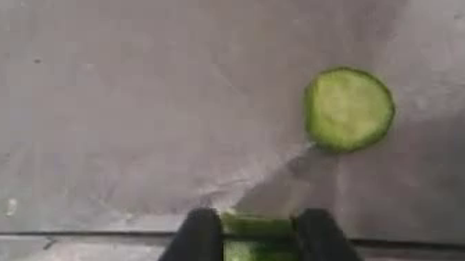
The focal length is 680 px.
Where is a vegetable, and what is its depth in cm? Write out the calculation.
Location: (347, 104)
Edge pixels: (306, 110), (394, 110)
Apparent size = 394 − 306 = 88 px
Actual size ≈ 2.3 cm
Depth = focal length × actual size / apparent size = 680 × 2.3 / 88 = 17.8 cm
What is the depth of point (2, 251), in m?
0.164
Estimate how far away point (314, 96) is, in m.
0.173
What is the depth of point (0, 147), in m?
0.170
